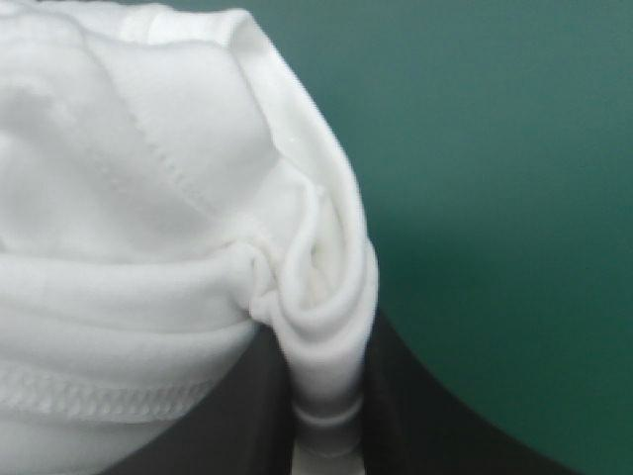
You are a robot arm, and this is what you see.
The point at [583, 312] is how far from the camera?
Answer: Roughly 6.1 inches.
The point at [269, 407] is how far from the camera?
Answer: Roughly 3.0 inches.
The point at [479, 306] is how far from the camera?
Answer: Roughly 6.0 inches.
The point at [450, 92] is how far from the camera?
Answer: Roughly 5.5 inches.
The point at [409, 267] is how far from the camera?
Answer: Roughly 5.9 inches.
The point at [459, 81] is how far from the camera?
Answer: Roughly 5.5 inches.
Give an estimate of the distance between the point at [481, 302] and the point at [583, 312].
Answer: That's roughly 1.3 inches.
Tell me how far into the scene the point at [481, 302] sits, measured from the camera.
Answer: 6.0 inches or so.
